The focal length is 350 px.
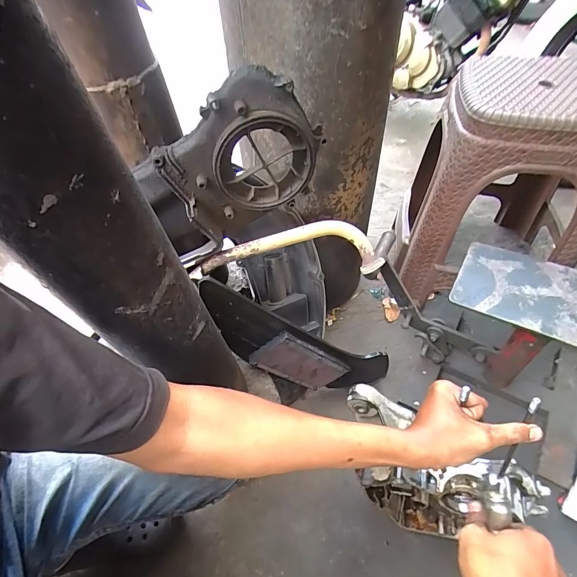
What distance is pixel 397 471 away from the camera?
0.459 metres

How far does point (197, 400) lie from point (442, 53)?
1236 mm

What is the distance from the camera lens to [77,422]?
0.245m

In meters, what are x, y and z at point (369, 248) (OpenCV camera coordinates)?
(0.124, -0.062, 0.531)

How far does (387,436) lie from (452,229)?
18.76 inches

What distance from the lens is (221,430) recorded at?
1.058ft

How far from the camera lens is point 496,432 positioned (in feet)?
1.132

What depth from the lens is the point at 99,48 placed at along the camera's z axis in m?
0.372

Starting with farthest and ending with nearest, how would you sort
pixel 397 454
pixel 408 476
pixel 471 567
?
pixel 408 476, pixel 397 454, pixel 471 567

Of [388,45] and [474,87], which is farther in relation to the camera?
[474,87]

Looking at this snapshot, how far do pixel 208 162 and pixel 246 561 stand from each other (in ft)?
2.065

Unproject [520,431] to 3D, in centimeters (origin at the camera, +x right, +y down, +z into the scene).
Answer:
(23.2, 14.3, 34.5)

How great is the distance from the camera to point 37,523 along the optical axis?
384 mm

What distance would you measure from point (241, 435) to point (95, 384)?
5.44 inches

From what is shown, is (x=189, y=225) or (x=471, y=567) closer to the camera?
(x=471, y=567)

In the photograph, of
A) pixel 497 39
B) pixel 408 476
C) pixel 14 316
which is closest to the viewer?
pixel 14 316

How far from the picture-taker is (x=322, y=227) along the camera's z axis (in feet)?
1.714

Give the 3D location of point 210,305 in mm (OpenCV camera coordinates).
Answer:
(-116, 25, 515)

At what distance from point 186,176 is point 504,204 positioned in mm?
879

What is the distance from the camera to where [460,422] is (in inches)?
13.78

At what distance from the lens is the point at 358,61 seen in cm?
44.6

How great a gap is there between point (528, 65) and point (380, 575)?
3.005ft

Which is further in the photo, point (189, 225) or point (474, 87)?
point (474, 87)
